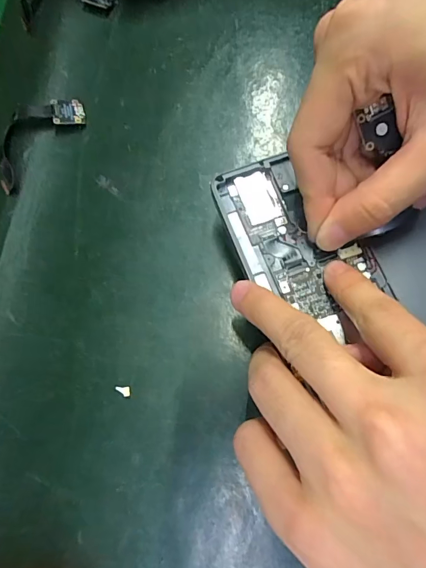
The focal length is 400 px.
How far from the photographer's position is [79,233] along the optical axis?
9.53 inches

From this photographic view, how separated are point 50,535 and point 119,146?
219mm

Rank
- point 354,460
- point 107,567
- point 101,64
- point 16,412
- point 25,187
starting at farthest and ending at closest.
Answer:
point 101,64, point 25,187, point 16,412, point 107,567, point 354,460

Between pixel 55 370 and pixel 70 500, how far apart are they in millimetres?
65

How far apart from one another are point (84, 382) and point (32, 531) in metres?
0.073

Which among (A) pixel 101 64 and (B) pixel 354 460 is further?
(A) pixel 101 64

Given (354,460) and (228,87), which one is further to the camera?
(228,87)

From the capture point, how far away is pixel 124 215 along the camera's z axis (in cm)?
24.6

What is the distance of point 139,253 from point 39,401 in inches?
3.77

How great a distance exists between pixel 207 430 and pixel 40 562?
9.8 centimetres

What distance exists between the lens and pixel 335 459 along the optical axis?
115 millimetres

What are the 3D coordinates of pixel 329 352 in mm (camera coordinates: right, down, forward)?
(41, 24, 137)

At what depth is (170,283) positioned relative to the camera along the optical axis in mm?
229

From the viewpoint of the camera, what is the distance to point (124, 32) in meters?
0.293

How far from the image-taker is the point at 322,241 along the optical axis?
19.1 cm

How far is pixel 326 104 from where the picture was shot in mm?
163

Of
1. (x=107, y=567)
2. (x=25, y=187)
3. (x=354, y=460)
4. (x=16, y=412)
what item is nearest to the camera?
(x=354, y=460)

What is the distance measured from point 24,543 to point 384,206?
0.746 ft

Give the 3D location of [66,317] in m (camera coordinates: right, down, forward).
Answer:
(-0.080, 0.019, 0.224)

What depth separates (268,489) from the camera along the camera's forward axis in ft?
0.426

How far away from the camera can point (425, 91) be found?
160 millimetres

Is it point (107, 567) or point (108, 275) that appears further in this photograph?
point (108, 275)

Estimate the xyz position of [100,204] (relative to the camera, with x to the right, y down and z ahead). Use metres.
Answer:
(-0.067, -0.047, 0.249)
